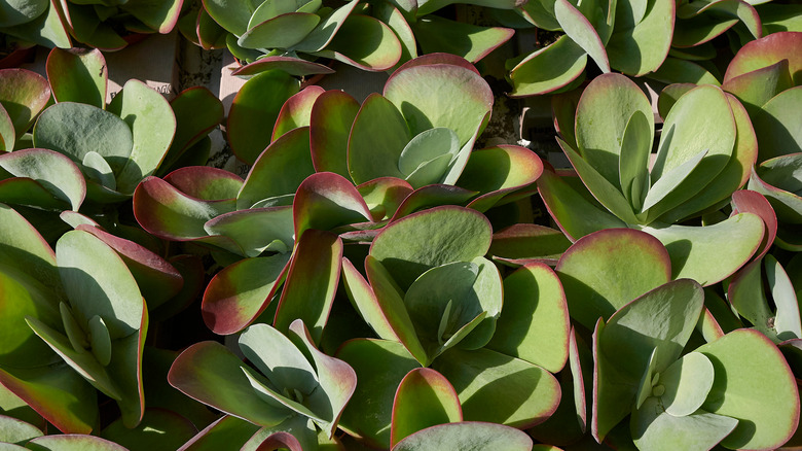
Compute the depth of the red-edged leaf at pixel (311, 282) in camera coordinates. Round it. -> 93 cm.
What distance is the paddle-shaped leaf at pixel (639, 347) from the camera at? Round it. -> Its depth is about 93 cm.
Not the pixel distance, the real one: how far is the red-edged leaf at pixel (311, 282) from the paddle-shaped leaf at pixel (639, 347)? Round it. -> Close to 29 cm.
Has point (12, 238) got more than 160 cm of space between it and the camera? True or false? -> false
